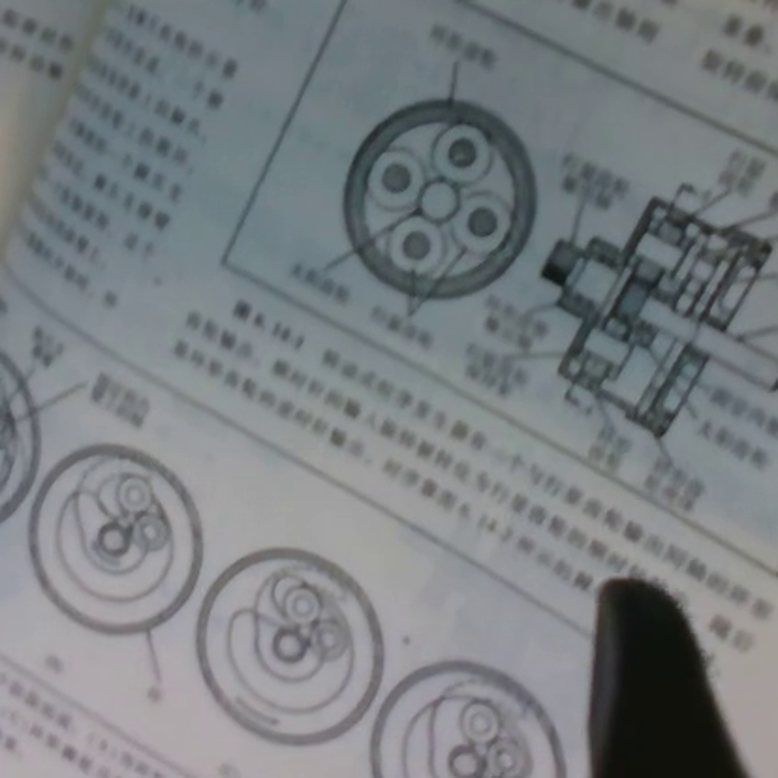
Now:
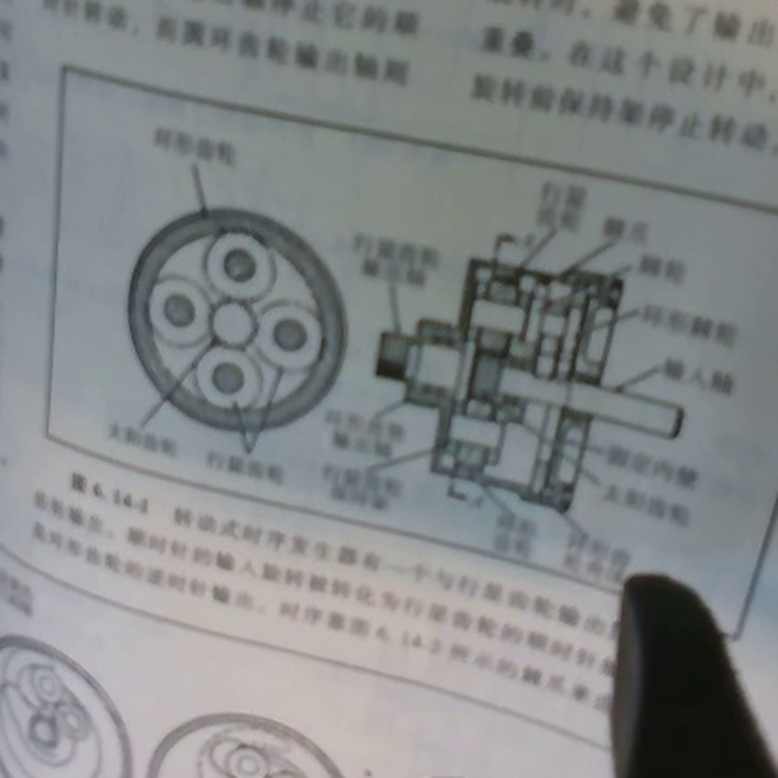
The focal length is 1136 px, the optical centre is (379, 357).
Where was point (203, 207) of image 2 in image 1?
[451, 98]
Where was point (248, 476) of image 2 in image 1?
[402, 336]
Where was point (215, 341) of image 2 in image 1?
[417, 211]
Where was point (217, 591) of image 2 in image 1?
[335, 434]
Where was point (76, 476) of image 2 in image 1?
[241, 303]
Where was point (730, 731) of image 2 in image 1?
on the gripper
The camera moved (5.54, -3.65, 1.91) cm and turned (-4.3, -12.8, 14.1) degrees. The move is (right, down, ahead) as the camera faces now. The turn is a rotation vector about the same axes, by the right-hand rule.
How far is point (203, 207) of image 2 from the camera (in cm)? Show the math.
In image 1: (451, 98)
Lens distortion: small
Without the rotation = (451, 98) rotated by (4.3, 12.8, -14.1) degrees = (634, -46)
Shift in x = 634 − 203 = 431 px
Pixels from centre = 634 − 379 = 255 px
Depth = (focal length × move right − pixels from centre × move ahead) ÷ shift = (1136 × 5.54 − 255 × 1.91) ÷ 431 = (6293.44 − 487.05) ÷ 431 = 5806.39 ÷ 431 = 13.5 cm
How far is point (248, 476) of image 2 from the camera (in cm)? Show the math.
In image 1: (402, 336)
Lens distortion: small
Without the rotation = (402, 336) rotated by (4.3, 12.8, -14.1) degrees = (643, 212)
Shift in x = 643 − 248 = 395 px
Pixels from centre = 643 − 379 = 264 px
Depth = (focal length × move right − pixels from centre × move ahead) ÷ shift = (1136 × 5.54 − 264 × 1.91) ÷ 395 = (6293.44 − 504.24) ÷ 395 = 5789.2 ÷ 395 = 14.7 cm
